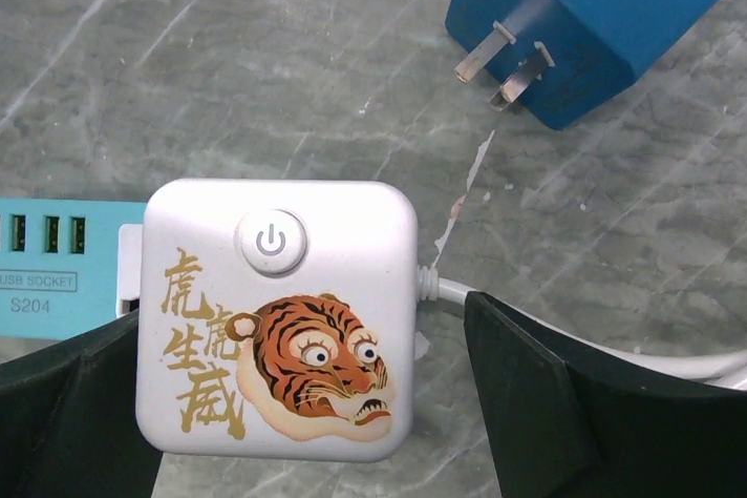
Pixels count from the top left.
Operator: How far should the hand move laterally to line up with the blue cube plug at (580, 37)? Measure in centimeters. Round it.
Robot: 7cm to the right.
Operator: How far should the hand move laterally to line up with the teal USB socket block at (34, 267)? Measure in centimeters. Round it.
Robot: 10cm to the left.
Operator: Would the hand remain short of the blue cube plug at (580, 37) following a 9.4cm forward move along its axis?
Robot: No.
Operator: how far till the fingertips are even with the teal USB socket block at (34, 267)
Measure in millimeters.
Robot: 12mm.
